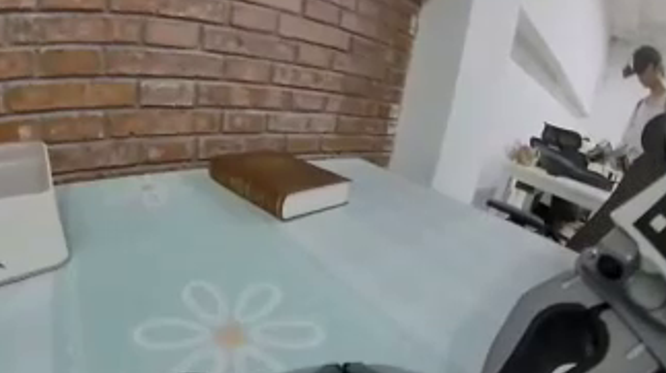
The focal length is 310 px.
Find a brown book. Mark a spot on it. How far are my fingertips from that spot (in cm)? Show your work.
Where the fingertips would meet: at (349, 360), depth ~ 11.0 cm
Brown book: at (279, 182), depth ~ 47.1 cm
Forward = object depth - fingertip depth = 47.1 - 11.0 = 36.1 cm
Right of the fingertips ~ -8.2 cm
Down from the fingertips ~ -10.7 cm
Total distance = sqrt(forward**2 + right**2 + down**2) = sqrt(36.1**2 + (-8.2)**2 + (-10.7)**2) = 38.5 cm
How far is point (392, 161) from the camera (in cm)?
112.1
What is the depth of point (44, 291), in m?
0.232
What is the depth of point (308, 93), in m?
0.783
